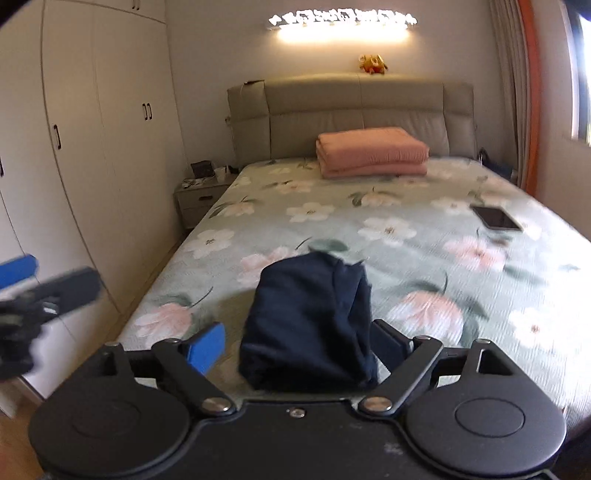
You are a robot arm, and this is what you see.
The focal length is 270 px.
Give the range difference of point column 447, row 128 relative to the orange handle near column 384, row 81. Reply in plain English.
I don't see an orange handle.
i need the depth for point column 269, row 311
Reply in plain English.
From the lens, point column 269, row 311 is about 1.6 feet away.
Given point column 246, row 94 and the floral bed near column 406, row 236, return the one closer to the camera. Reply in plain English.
Looking at point column 246, row 94 and the floral bed near column 406, row 236, what sits nearer the lens is the floral bed near column 406, row 236.
